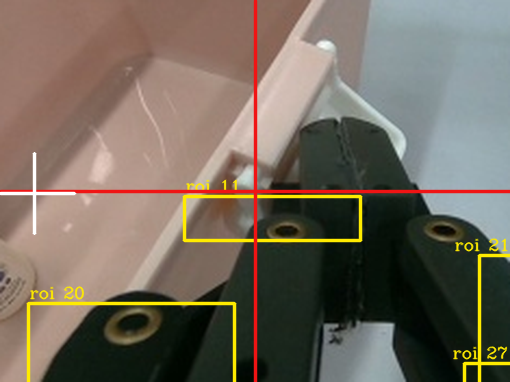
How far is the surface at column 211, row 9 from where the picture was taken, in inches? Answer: around 9.1 inches
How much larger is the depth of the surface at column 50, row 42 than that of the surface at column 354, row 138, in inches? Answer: around 5.7 inches
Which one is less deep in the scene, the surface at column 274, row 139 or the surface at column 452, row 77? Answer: the surface at column 274, row 139
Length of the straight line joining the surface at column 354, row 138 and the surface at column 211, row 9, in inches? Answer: around 6.4 inches
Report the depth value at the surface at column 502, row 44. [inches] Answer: around 10.5 inches
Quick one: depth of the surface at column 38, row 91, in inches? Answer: around 9.6 inches
